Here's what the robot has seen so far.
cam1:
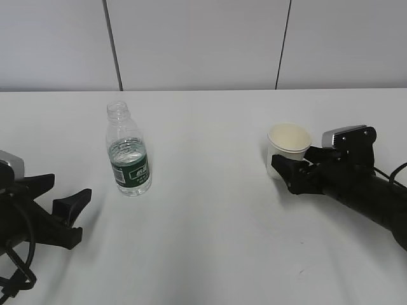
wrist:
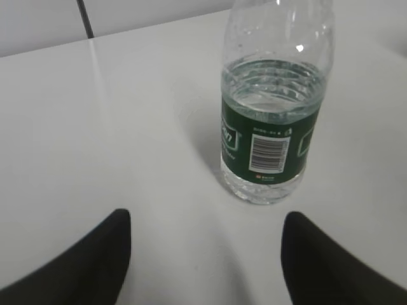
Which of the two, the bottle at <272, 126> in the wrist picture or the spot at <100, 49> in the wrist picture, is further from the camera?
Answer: The spot at <100, 49> in the wrist picture is further.
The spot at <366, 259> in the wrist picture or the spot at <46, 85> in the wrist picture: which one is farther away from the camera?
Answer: That would be the spot at <46, 85> in the wrist picture.
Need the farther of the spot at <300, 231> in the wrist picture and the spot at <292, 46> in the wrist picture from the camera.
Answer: The spot at <292, 46> in the wrist picture lies farther out.
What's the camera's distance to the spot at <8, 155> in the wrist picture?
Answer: That's 26.9 cm.
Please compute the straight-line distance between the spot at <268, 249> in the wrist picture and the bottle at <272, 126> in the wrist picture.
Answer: My estimate is 8.0 cm.
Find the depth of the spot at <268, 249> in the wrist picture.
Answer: Around 19.5 cm.
